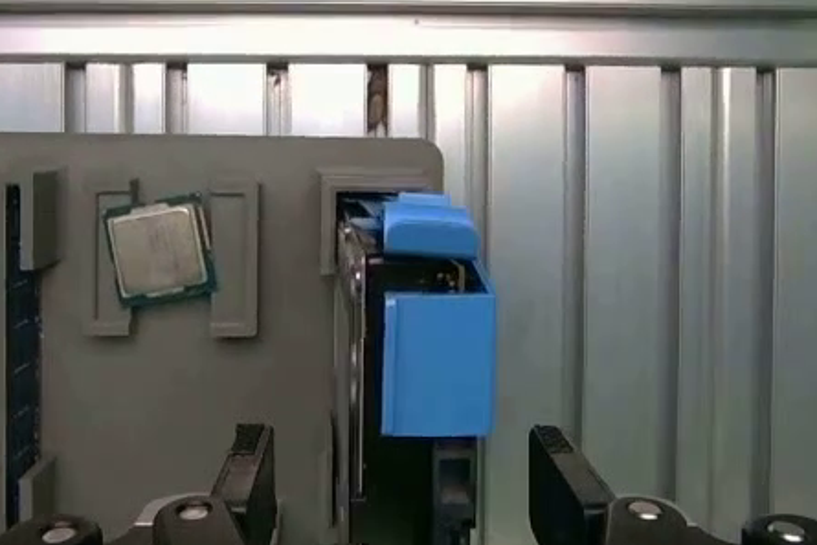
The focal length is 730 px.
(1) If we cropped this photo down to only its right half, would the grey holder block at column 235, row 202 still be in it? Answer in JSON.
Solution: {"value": "no"}
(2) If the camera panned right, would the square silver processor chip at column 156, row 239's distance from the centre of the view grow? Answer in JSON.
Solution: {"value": "yes"}
